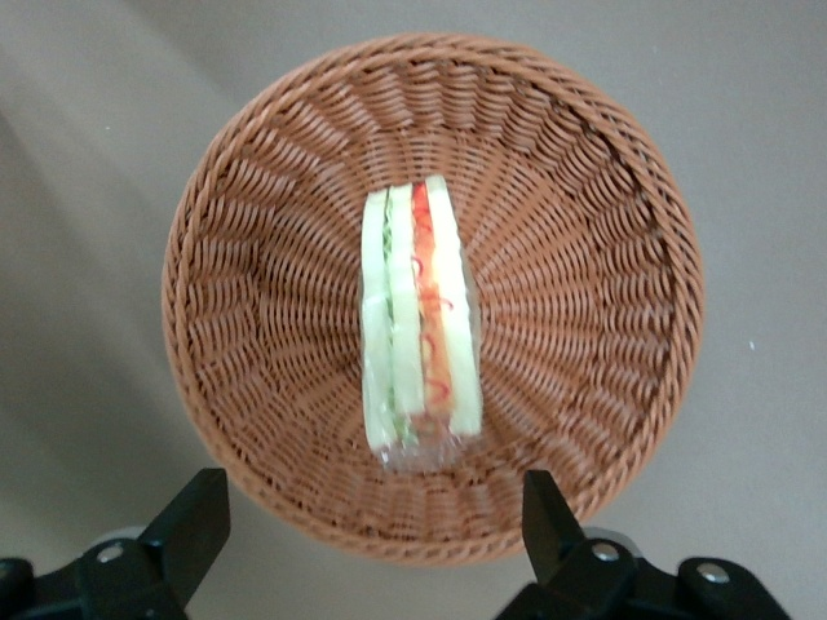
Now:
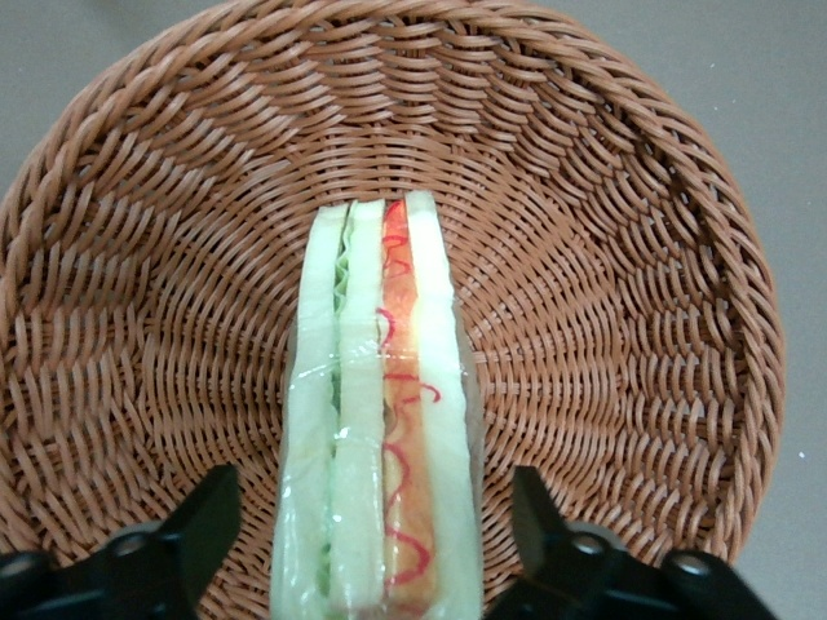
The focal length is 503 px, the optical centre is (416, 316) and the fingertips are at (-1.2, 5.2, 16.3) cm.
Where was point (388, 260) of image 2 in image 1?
[416, 225]
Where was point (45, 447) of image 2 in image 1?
[212, 367]
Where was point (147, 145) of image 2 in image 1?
[254, 165]
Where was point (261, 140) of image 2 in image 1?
[324, 150]
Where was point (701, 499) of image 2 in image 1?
[652, 373]
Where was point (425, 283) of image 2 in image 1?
[441, 238]
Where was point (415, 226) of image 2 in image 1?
[433, 200]
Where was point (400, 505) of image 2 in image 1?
[431, 366]
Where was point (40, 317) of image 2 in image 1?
[201, 284]
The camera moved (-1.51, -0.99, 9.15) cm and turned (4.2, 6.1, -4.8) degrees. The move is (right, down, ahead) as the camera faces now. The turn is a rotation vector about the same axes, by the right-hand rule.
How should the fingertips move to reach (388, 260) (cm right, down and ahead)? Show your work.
In image 1: (416, 225)
Lens distortion: small
With the camera's turn undone = (416, 225) rotated by (-4.2, -6.1, 4.8) degrees = (369, 260)
Shift in x = 369 - 388 = -19 px
Pixels from centre = 369 - 416 = -47 px
Depth = (focal length * move right - pixels from centre * move ahead) / shift = (503 * (-1.51) - (-47) * 9.15) / (-19) = (-759.53 - (-430.05)) / (-19) = -329.48 / (-19) = 17.3 cm
Right of the camera = (x - centre x) * depth / focal length = (388 - 416) * 17.3 / 503 = -1.0 cm
Down from the camera = (y - centre y) * depth / focal length = (260 - 316) * 17.3 / 503 = -1.9 cm
From the fingertips = (right, down, depth) - fingertips = (-1.0, -1.9, 17.3) - (-1.2, 5.2, 16.3) = (0.2, -7.1, 1.0) cm
If I closed now, would that point be between the fingertips? no
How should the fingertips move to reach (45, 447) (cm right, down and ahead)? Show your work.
In image 1: (212, 367)
Lens distortion: small
With the camera's turn undone = (212, 367) rotated by (-4.2, -6.1, 4.8) degrees = (139, 387)
Shift in x = 139 - 45 = 94 px
Pixels from centre = 139 - 416 = -277 px
Depth = (focal length * move right - pixels from centre * move ahead) / shift = (503 * (-1.51) - (-277) * 9.15) / 94 = (-759.53 - (-2534.55)) / 94 = 1775.02 / 94 = 18.9 cm
Right of the camera = (x - centre x) * depth / focal length = (45 - 416) * 18.9 / 503 = -13.9 cm
Down from the camera = (y - centre y) * depth / focal length = (447 - 316) * 18.9 / 503 = 4.9 cm
From the fingertips = (right, down, depth) - fingertips = (-13.9, 4.9, 18.9) - (-1.2, 5.2, 16.3) = (-12.7, -0.3, 2.6) cm
If I closed now, would that point be between the fingertips? no
